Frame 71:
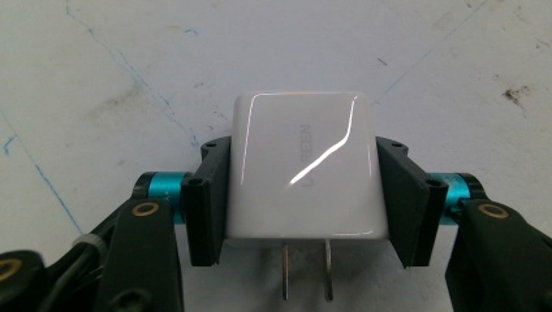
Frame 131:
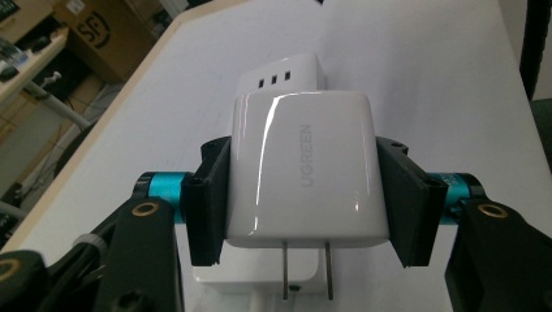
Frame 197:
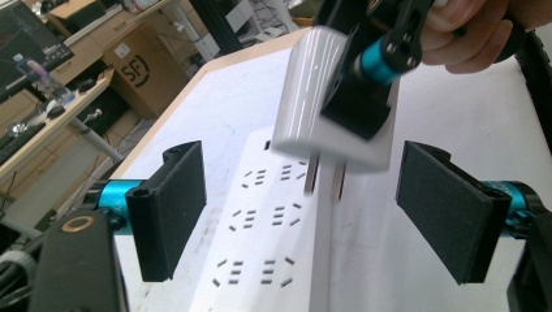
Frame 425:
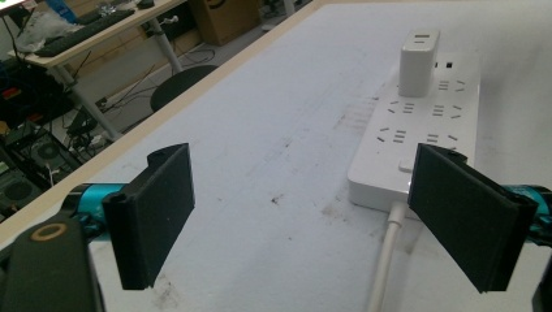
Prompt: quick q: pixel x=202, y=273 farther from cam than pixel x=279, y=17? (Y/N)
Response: N

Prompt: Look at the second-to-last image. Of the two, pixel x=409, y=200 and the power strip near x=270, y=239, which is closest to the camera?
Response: pixel x=409, y=200

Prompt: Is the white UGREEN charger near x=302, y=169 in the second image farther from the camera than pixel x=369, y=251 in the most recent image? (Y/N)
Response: N

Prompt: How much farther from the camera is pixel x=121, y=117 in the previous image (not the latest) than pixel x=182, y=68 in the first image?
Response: 241.1 centimetres

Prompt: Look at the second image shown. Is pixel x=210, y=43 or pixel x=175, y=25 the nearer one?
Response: pixel x=210, y=43

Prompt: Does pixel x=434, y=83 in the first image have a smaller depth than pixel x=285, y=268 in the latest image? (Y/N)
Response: Y

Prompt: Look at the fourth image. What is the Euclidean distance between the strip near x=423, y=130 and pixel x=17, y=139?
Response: ~162.9 centimetres

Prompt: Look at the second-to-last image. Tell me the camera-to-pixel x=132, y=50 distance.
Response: ~235.4 centimetres

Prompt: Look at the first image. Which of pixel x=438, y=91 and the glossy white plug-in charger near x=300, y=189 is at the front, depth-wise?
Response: the glossy white plug-in charger near x=300, y=189

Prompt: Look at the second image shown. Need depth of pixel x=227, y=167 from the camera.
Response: ~7.9 centimetres

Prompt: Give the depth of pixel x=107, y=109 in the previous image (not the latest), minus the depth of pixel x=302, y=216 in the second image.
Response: 237.4 centimetres

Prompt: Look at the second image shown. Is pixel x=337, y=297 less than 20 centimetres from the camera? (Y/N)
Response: Y

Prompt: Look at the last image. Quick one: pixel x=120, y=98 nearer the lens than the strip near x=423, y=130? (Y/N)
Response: N

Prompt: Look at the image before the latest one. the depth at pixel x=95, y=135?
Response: ~170.1 centimetres

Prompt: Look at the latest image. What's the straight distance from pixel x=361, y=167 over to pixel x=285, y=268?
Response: ~10.0 centimetres

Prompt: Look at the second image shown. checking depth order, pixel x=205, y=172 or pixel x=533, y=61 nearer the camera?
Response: pixel x=205, y=172

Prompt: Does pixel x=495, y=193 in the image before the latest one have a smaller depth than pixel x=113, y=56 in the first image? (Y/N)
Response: Y

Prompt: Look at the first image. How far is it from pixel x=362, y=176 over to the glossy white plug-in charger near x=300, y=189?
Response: ~1.7 centimetres

